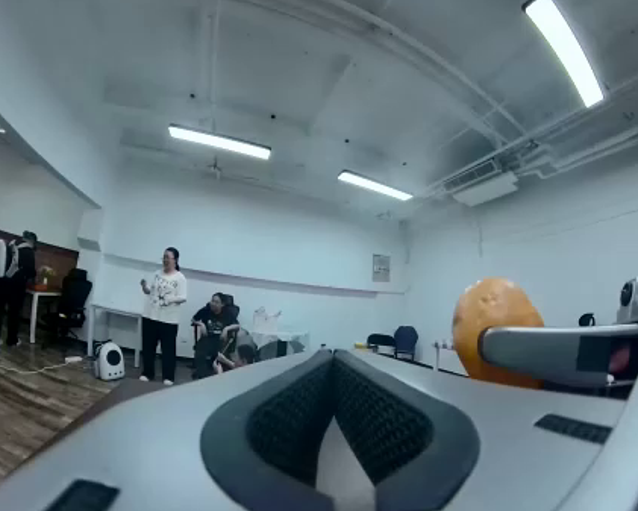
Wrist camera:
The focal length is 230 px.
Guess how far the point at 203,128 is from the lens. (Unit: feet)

around 10.3ft

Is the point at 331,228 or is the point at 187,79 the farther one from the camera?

the point at 331,228

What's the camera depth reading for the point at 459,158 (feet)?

around 10.9ft

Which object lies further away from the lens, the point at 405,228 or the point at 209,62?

the point at 405,228

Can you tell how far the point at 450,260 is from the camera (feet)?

around 13.8ft

